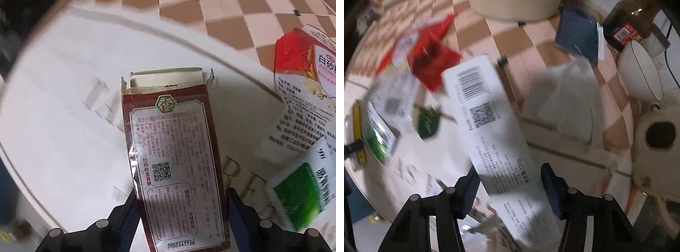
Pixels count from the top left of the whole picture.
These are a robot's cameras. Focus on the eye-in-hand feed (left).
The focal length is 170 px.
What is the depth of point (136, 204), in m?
0.098
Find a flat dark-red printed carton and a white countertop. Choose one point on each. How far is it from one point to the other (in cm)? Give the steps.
Flat dark-red printed carton: at (174, 157), depth ≈ 10.1 cm
White countertop: at (57, 123), depth ≈ 16.0 cm
Gap in the image plane ≈ 14.8 cm
Depth gap = 16.0 − 10.1 = 5.9 cm
Distance = √(gap in the image plane² + depth gap²) = √(14.8² + 5.9²) = 15.9 cm
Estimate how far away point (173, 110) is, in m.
0.104
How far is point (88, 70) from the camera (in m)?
0.165
